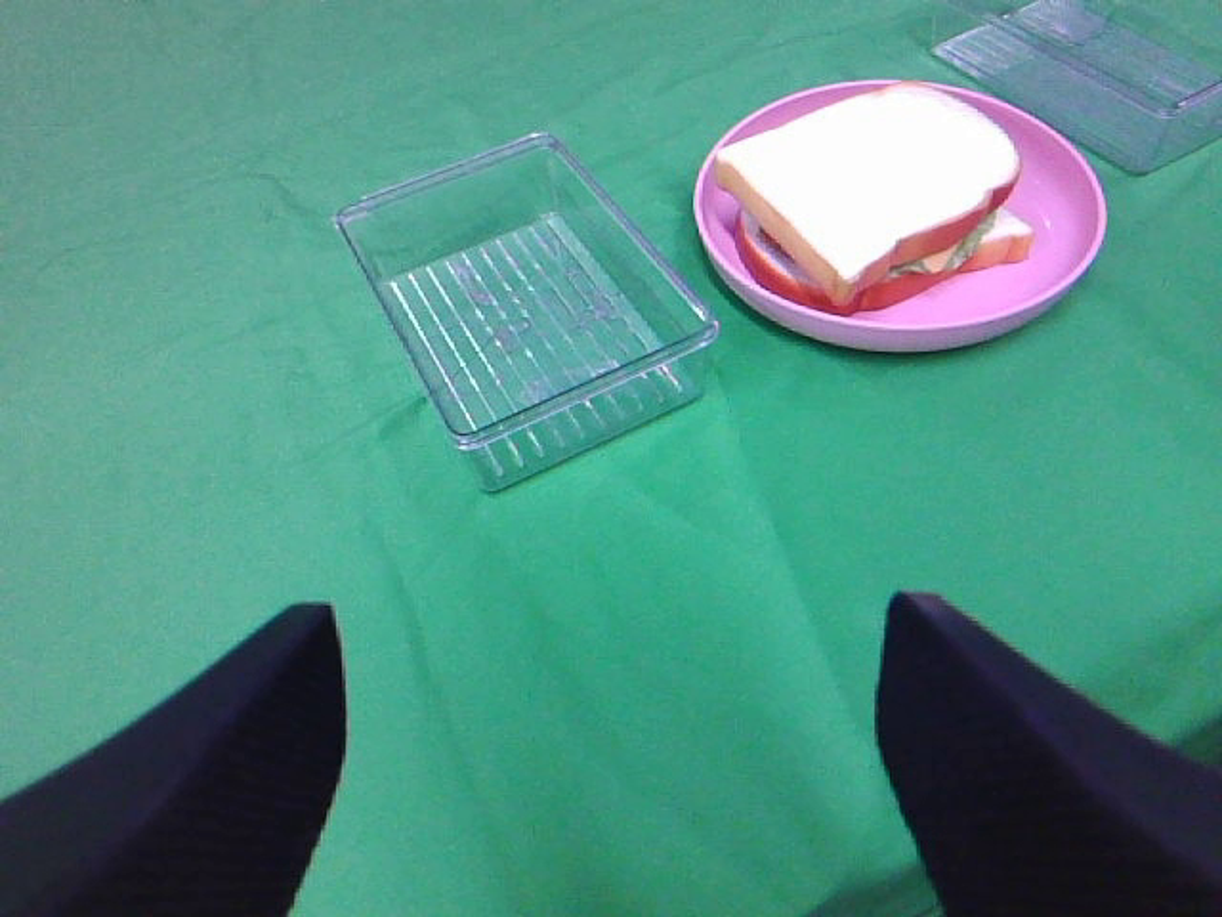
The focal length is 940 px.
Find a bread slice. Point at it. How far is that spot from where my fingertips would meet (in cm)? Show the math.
Where the fingertips would meet: at (606, 664), depth ≈ 12.1 cm
Bread slice: at (871, 182), depth ≈ 48.5 cm
Forward = object depth − fingertip depth = 48.5 − 12.1 = 36.4 cm
Right of the fingertips ≈ 13.6 cm
Down from the fingertips ≈ -15.2 cm
Straight-line distance = √(forward² + right² + down²) = √(36.4² + 13.6² + (-15.2)²) = 41.7 cm
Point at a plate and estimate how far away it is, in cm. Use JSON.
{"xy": [978, 306], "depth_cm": 48.4}
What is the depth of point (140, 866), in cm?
7.0
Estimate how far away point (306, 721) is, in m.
0.106
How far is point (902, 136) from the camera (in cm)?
50.3
